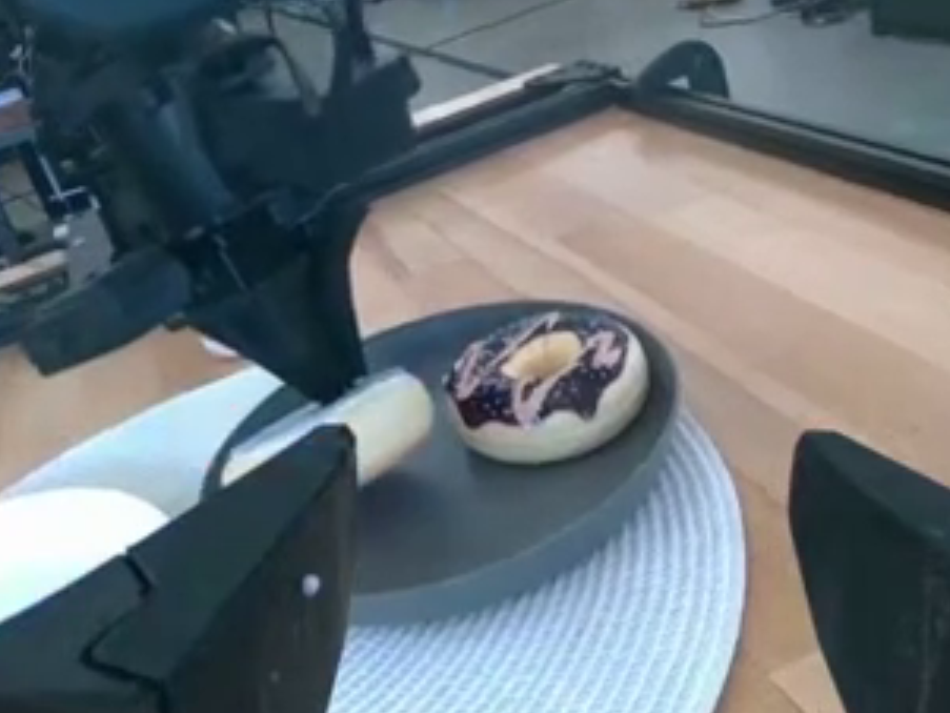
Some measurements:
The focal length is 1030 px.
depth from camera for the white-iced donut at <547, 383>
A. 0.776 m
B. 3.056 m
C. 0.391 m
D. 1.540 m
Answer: C.
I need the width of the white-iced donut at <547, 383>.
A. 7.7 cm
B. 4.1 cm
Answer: A.
